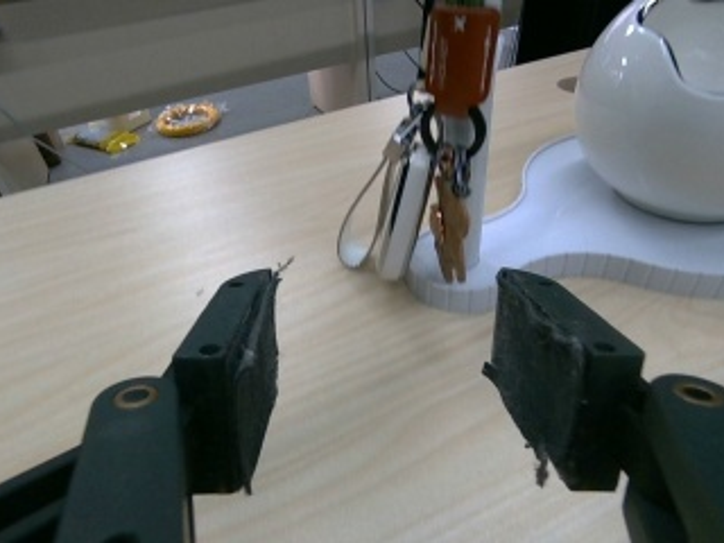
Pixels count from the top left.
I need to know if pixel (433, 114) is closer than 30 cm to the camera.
Yes
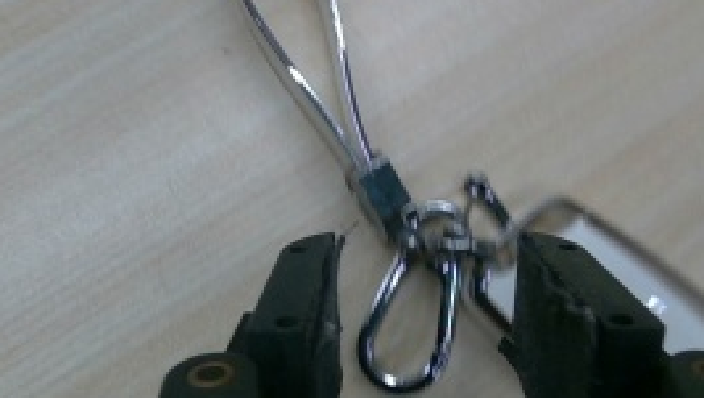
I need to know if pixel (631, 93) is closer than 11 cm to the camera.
No
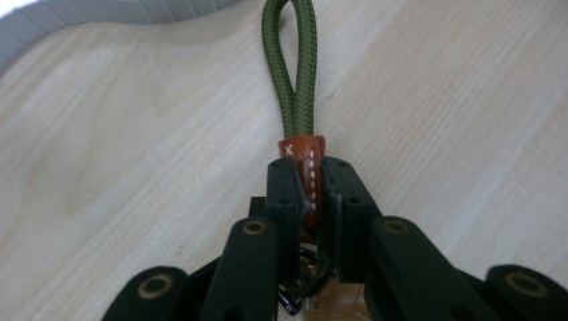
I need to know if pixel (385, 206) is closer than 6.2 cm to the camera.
No
